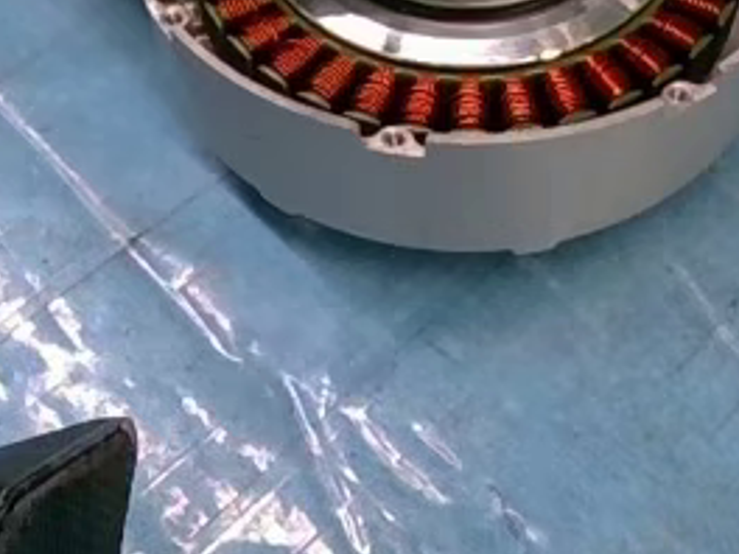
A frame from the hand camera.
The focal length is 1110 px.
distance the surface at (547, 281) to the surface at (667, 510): 3.7 centimetres
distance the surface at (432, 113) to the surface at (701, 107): 3.4 centimetres
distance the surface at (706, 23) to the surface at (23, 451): 10.0 centimetres
